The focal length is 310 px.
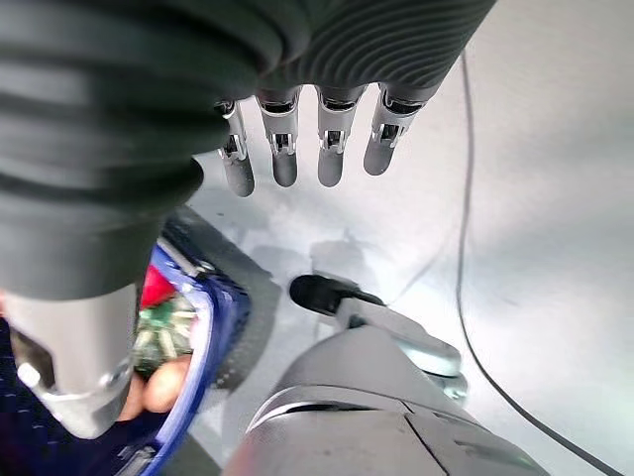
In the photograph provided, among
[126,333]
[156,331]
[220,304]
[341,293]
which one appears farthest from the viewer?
[341,293]

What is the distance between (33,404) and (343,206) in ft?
1.88

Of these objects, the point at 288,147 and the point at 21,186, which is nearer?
the point at 21,186

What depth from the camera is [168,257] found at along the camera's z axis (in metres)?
0.31

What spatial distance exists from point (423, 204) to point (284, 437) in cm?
57.3

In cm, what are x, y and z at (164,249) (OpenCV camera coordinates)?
(-13.4, -0.2, 30.8)

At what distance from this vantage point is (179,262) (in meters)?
0.31

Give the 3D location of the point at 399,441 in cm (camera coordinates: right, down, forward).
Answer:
(4.4, 8.5, 14.0)

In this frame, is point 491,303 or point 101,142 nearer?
point 101,142

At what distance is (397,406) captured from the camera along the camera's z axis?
17.6 centimetres

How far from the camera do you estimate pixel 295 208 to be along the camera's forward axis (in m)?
0.66

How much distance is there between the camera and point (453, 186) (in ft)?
2.05

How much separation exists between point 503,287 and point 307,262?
0.38 meters

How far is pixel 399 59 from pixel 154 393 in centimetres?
50.1

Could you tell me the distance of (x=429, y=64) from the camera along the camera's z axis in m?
0.09

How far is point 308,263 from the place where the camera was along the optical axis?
0.64 meters

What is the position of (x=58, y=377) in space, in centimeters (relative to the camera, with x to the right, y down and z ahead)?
(-4.8, 2.5, 6.2)

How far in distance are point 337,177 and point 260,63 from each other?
15.1 centimetres

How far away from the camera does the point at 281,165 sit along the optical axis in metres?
0.17

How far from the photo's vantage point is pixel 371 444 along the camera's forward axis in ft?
0.45

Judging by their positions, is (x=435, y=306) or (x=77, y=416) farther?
(x=435, y=306)

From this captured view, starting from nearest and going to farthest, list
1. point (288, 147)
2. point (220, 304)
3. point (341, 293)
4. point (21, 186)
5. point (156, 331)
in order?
1. point (21, 186)
2. point (288, 147)
3. point (220, 304)
4. point (156, 331)
5. point (341, 293)

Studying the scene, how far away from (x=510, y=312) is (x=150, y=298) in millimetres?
637
